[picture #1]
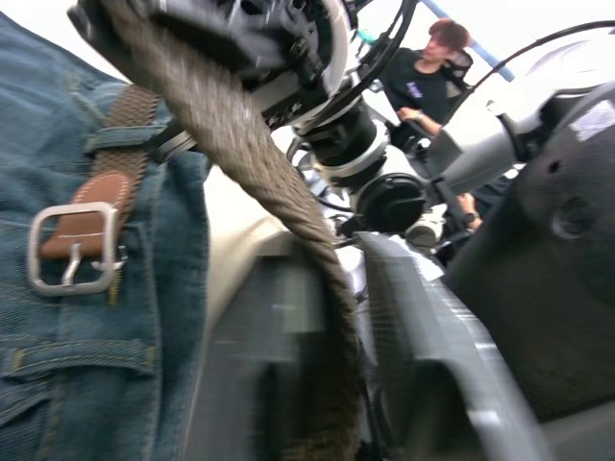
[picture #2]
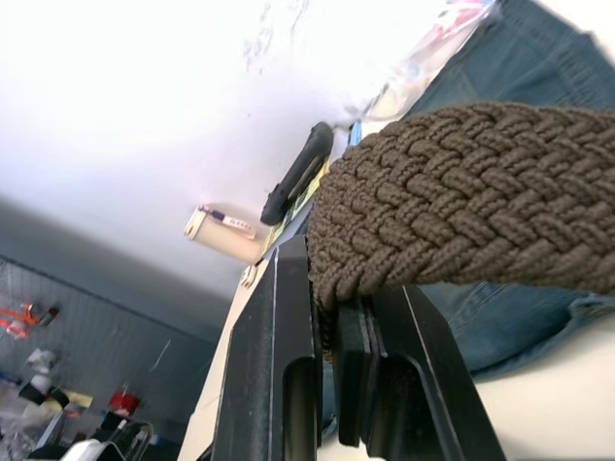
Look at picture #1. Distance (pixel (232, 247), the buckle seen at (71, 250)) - 12.8 cm
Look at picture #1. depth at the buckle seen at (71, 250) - 18.2 cm
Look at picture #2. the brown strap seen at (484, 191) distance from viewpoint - 6.1 cm
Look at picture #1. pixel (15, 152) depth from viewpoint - 22.6 cm
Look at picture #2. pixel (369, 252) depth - 6.3 cm
